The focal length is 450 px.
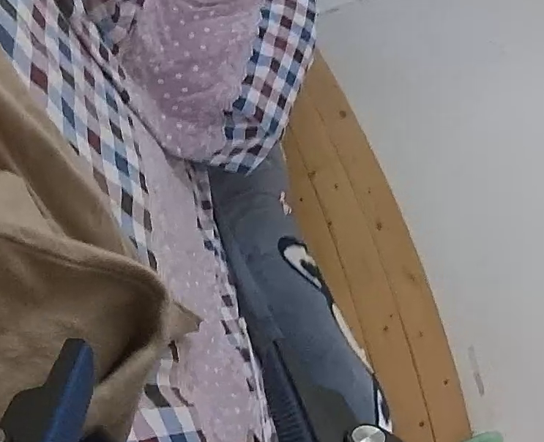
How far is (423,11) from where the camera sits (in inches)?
56.36

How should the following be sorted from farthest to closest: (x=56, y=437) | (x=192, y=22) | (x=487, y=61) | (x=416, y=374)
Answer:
(x=487, y=61), (x=416, y=374), (x=192, y=22), (x=56, y=437)

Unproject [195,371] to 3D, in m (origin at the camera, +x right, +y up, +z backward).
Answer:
(-0.076, -0.158, -0.451)

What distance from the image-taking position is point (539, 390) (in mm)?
951

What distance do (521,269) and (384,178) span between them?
0.453 meters

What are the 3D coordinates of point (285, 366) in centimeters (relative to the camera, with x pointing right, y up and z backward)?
(0.4, -3.5, -10.5)

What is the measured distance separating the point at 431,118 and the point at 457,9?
51.2cm

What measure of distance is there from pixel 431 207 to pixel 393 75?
0.456m

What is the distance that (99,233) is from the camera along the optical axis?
30.0cm

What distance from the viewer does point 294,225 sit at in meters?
1.016

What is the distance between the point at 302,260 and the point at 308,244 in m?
0.247

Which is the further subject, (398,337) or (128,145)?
(398,337)

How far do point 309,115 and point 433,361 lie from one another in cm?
74.5

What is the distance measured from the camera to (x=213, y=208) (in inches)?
34.85

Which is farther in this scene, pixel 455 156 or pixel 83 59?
pixel 455 156

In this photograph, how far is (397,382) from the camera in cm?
98.5

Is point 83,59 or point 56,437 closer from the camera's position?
point 56,437

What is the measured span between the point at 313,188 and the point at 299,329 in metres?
0.523

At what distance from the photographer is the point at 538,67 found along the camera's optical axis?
1.261 metres

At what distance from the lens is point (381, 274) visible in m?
1.091

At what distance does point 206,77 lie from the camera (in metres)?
0.704

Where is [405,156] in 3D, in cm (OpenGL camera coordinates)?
(38.4, 18.2, -124.1)

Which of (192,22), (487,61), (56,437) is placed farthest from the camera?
(487,61)
